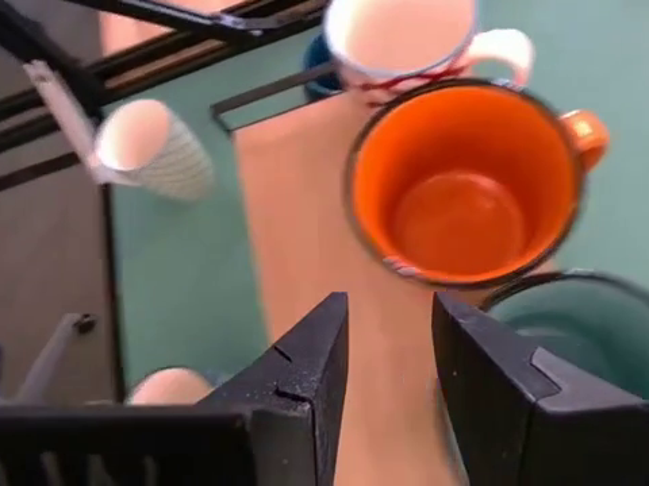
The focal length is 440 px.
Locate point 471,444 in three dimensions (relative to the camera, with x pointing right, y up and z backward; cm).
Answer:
(2.8, -3.8, -8.1)

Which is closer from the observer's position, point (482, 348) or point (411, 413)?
point (482, 348)

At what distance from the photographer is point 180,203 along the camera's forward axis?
540mm

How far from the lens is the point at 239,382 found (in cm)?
6.4

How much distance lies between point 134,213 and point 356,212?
0.422 meters

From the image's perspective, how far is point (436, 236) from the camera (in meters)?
0.285

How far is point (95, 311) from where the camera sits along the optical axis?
1.445 meters

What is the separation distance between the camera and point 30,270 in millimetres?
1659

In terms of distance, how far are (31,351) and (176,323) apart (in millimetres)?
1360

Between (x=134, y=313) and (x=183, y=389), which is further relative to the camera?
(x=134, y=313)

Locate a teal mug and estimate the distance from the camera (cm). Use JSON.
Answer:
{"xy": [605, 336], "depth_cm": 21.8}

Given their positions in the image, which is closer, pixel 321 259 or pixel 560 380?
pixel 560 380

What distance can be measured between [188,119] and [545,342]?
0.493 meters

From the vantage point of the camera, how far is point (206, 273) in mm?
502

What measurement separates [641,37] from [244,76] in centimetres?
46.2

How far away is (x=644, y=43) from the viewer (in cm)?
44.3

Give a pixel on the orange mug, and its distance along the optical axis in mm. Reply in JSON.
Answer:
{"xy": [461, 182], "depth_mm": 286}

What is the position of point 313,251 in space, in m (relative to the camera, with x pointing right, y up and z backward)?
(-0.007, -0.006, -0.317)

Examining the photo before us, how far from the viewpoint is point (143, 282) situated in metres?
0.520
